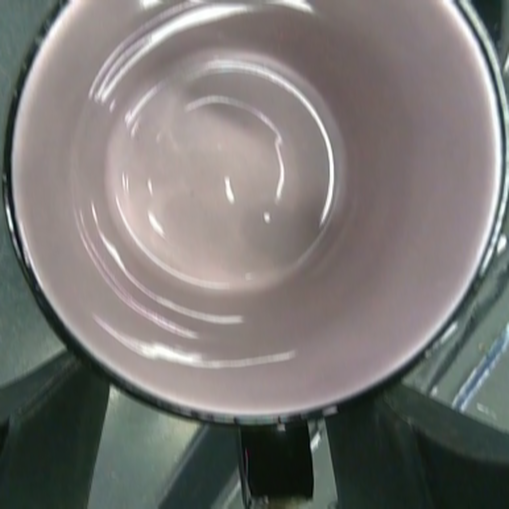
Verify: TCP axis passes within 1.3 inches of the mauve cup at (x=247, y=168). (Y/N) N.
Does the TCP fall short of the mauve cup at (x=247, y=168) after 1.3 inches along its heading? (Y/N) N.
